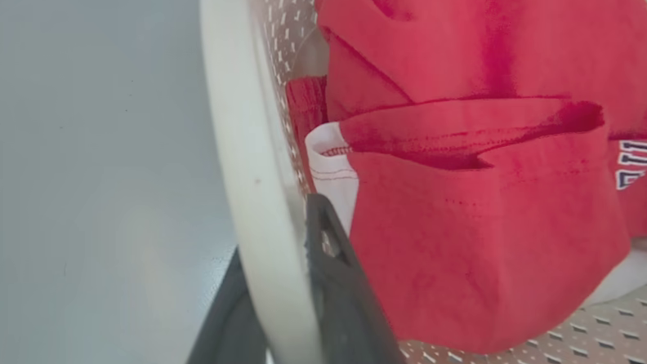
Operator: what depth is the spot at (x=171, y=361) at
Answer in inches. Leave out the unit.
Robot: 8.9
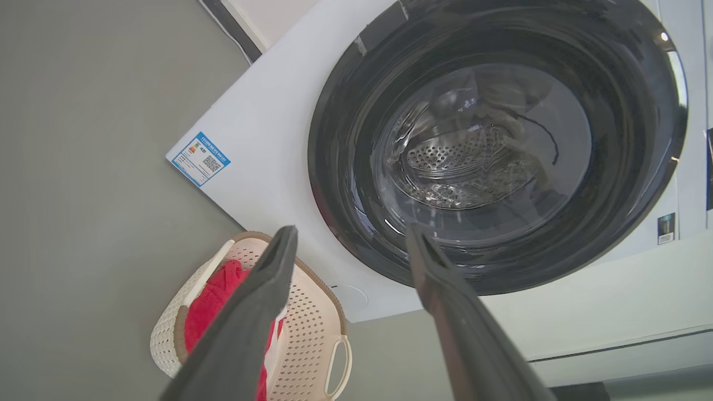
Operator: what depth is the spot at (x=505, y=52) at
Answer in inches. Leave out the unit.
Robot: 12.5
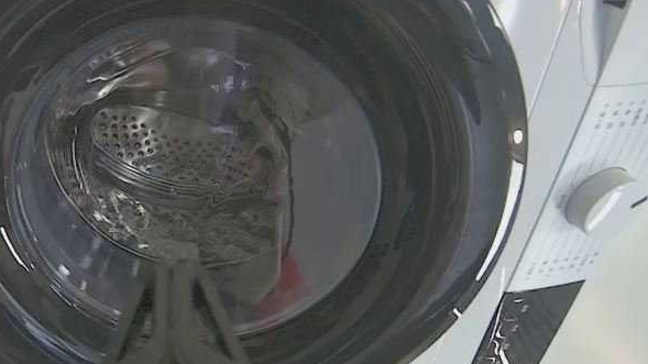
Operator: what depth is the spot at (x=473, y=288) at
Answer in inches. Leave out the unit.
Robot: 18.7
